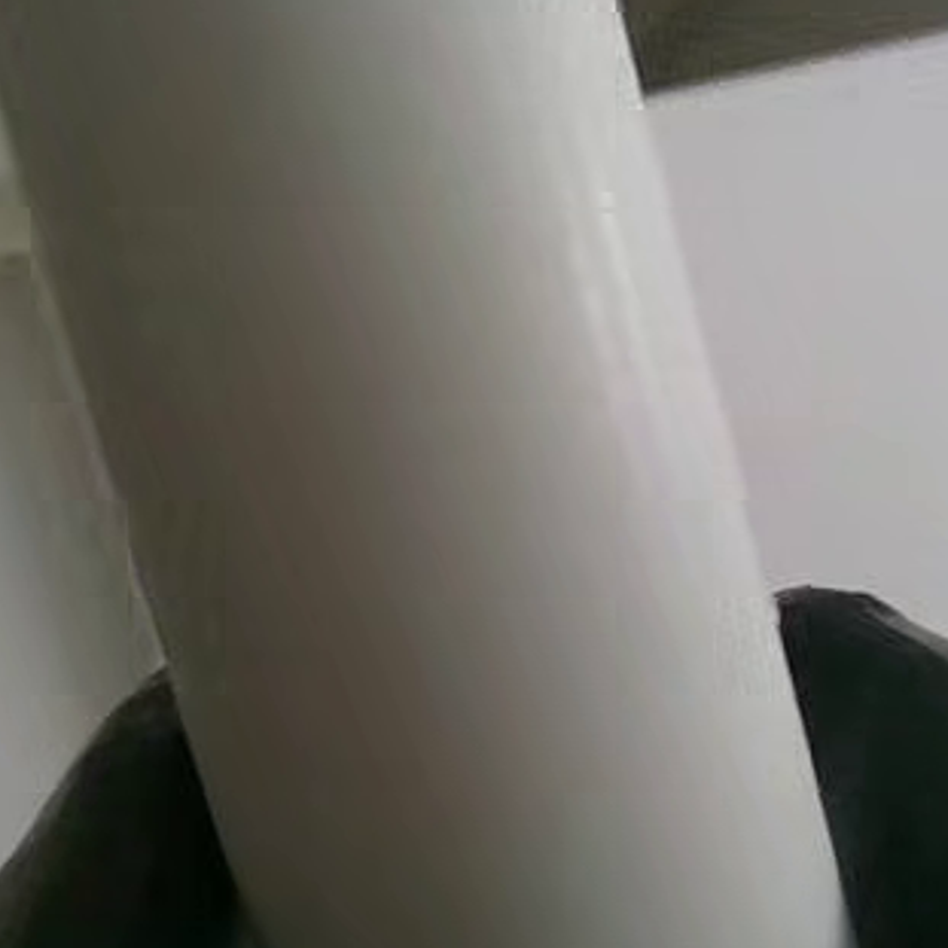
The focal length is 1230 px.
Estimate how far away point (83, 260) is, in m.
0.065
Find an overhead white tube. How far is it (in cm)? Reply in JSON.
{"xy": [309, 59], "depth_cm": 5.9}
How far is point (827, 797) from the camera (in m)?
0.072
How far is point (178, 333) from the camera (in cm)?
6.2
